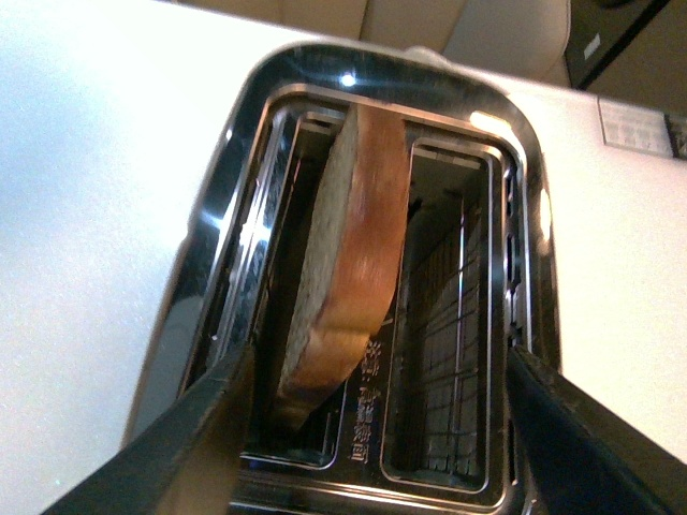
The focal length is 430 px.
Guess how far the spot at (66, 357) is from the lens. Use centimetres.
31.5 cm.
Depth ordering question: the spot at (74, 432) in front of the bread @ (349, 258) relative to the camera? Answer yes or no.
no
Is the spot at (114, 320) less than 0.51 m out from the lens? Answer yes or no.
yes
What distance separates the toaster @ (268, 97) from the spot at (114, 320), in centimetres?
It's about 23.2 cm.
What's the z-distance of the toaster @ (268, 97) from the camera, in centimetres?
Looks like 19.5 cm.
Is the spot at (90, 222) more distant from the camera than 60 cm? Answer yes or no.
no
